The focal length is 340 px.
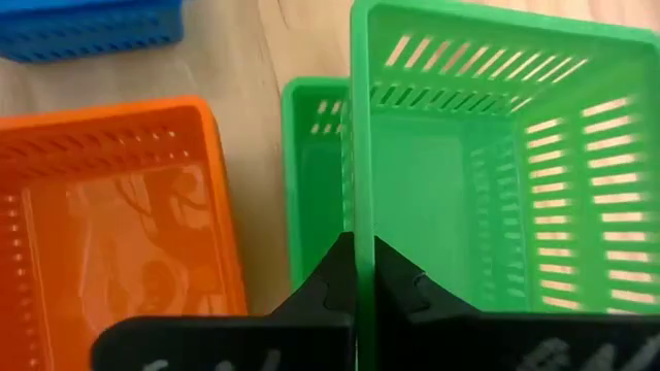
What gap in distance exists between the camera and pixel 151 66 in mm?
198

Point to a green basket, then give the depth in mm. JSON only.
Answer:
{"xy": [495, 164], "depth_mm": 169}

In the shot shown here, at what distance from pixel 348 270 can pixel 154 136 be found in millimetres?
129

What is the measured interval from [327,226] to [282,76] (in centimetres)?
9.9

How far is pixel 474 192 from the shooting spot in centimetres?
16.6

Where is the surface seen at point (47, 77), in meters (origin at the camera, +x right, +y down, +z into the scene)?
(-0.158, -0.062, 0.187)

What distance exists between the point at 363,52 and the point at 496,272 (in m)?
0.132

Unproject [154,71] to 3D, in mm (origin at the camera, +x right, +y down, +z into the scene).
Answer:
(-104, -69, 198)

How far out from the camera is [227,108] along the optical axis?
204mm

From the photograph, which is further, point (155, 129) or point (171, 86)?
point (171, 86)

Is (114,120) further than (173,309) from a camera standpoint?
No

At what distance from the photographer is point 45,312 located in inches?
6.95

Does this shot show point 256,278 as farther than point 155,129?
Yes

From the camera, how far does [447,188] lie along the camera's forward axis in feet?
0.535

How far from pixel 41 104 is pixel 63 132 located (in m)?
0.072

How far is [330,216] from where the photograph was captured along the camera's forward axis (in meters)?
0.206

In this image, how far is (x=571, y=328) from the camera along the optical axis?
1.38 inches

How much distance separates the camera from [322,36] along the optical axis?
221mm
